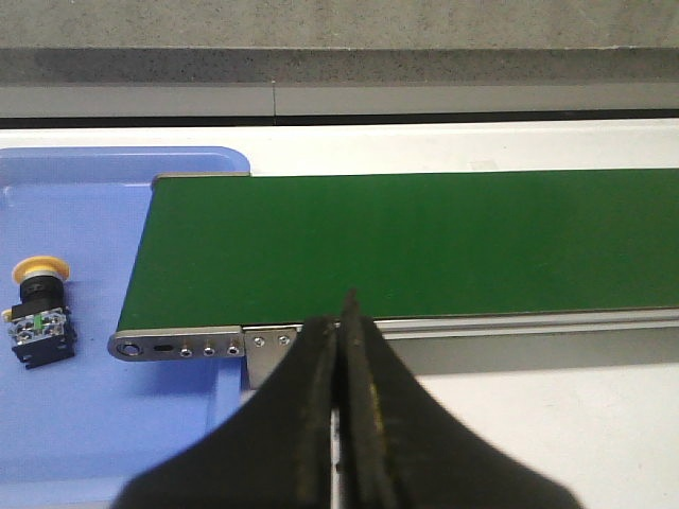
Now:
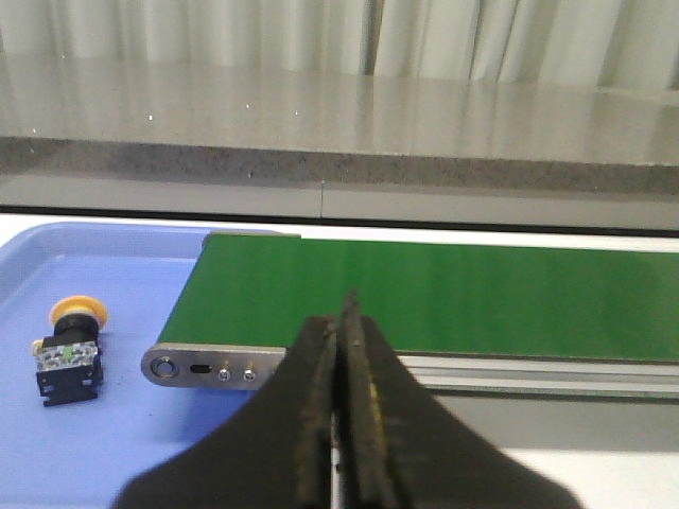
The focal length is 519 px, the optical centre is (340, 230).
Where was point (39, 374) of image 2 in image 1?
[15, 348]
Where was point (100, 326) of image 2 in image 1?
[63, 281]
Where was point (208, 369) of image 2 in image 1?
[171, 348]
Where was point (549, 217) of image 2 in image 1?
[507, 105]
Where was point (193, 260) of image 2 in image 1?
[146, 183]
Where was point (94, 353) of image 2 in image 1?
[63, 320]
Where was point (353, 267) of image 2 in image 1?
[305, 213]
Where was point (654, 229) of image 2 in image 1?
[610, 111]
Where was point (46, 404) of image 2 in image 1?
[27, 367]
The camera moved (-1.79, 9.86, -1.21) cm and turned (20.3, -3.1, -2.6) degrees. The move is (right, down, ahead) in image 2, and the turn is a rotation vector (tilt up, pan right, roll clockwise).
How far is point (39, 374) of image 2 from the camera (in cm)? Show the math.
Same point in image 1: (15, 348)
Lens distortion: small
Without the rotation = (15, 348) rotated by (-20.3, 3.1, 2.6) degrees = (-3, 542)
Parallax in y = 542 - 374 = 168 px
Pixels from centre = 542 - 230 = 312 px
Depth = (focal length × move down - pixels from centre × move ahead) / parallax = (519 × 9.86 - 312 × (-1.21)) / 168 = (5117.34 - (-377.52)) / 168 = 5494.86 / 168 = 32.7 cm
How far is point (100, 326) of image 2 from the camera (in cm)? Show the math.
Same point in image 1: (63, 281)
Lens distortion: small
Without the rotation = (63, 281) rotated by (-20.3, 3.1, 2.6) degrees = (67, 464)
Parallax in y = 464 - 326 = 138 px
Pixels from centre = 464 - 230 = 234 px
Depth = (focal length × move down - pixels from centre × move ahead) / parallax = (519 × 9.86 - 234 × (-1.21)) / 138 = (5117.34 - (-283.14)) / 138 = 5400.48 / 138 = 39.1 cm
